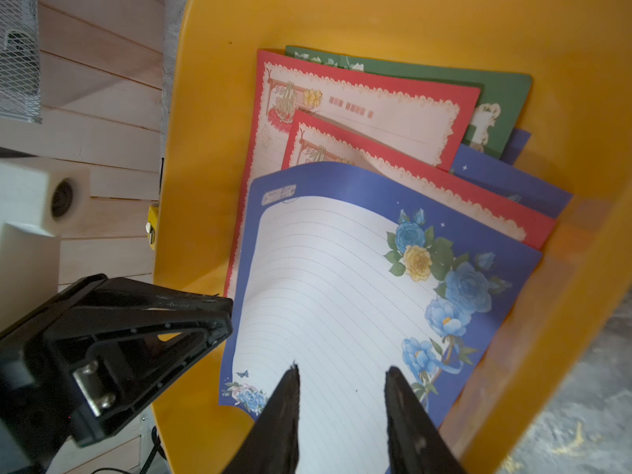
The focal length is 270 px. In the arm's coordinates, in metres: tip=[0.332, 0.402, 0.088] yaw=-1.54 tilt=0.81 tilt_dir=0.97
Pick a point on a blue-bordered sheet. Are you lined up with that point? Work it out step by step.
Blue-bordered sheet: at (341, 288)
Spot straight below the gripper: (421, 333)
Offset right in the picture ≈ -0.051 m
Offset up in the picture ≈ 0.017 m
Picture right, in the arm's axes = (cos(yaw), sin(yaw)) = (cos(-1.54), sin(-1.54)) = (0.031, -1.000)
Picture up, in the arm's axes = (-sin(yaw), cos(yaw)) = (1.000, 0.031)
Move = offset right × picture right + offset up × picture up = -0.051 × (0.031, -1.000) + 0.017 × (1.000, 0.031) = (0.015, 0.052) m
Goal = tip + move = (0.332, 0.402) + (0.015, 0.052) = (0.347, 0.454) m
Distance to move = √(0.015² + 0.052²) = 0.054 m
Lined up (within 0.02 m)? 0.054 ≥ 0.02, so no
